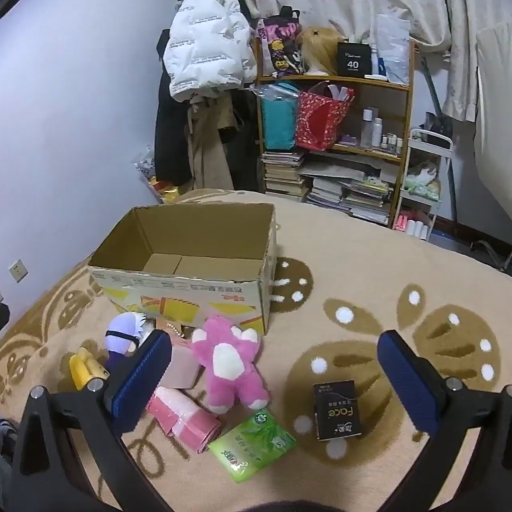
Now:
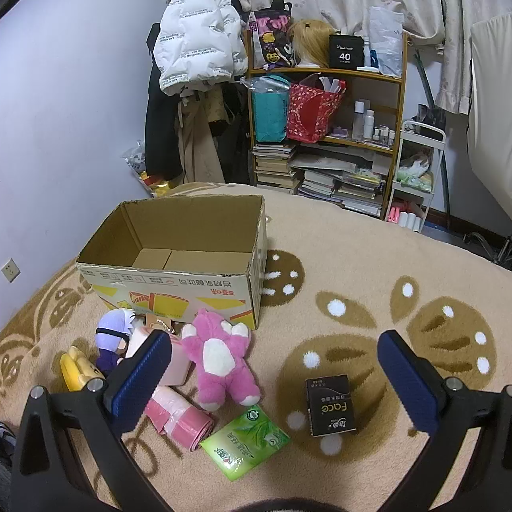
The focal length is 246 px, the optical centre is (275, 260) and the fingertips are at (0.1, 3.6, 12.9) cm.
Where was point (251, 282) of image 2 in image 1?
[261, 288]
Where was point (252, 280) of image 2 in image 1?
[262, 287]
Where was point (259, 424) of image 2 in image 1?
[267, 427]
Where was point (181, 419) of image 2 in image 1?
[189, 421]
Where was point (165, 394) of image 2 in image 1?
[174, 397]
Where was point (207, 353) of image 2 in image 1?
[217, 358]
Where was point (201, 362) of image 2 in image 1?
[211, 366]
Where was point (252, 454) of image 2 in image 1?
[259, 456]
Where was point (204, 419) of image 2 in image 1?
[212, 422]
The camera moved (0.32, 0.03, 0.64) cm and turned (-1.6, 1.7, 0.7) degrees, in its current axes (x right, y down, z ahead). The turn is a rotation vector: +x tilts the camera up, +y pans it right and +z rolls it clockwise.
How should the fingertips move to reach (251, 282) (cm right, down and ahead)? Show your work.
In image 1: (261, 288)
Lens distortion: small
Corrected for the turn = (261, 288) rotated by (1.6, -1.7, -0.7) degrees = (254, 281)
Parallax in x = 254 - 251 = 3 px, too small to triangulate
Depth by eye ≈ 24.2 cm
Right of the camera = (x - centre x) * depth / focal length = (251 - 275) * 24.2 / 246 = -2.4 cm
Down from the camera = (y - centre y) * depth / focal length = (282 - 260) * 24.2 / 246 = 2.2 cm
Offset = (right, down, depth) - fingertips = (-2.4, 2.2, 24.2) - (0.1, 3.6, 12.9) = (-2.5, -1.4, 11.3) cm
Between the fingers? no
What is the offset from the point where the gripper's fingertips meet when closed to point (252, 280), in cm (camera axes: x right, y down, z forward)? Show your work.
In image 1: (262, 287)
Lens distortion: small
Corrected for the turn = (262, 287) rotated by (1.6, -1.7, -0.7) degrees = (255, 280)
Parallax in x = 255 - 252 = 3 px, too small to triangulate
Depth by eye ≈ 24.8 cm
Right of the camera = (x - centre x) * depth / focal length = (252 - 275) * 24.8 / 246 = -2.3 cm
Down from the camera = (y - centre y) * depth / focal length = (280 - 260) * 24.8 / 246 = 2.0 cm
Offset = (right, down, depth) - fingertips = (-2.3, 2.0, 24.8) - (0.1, 3.6, 12.9) = (-2.4, -1.6, 11.9) cm
Between the fingers? no
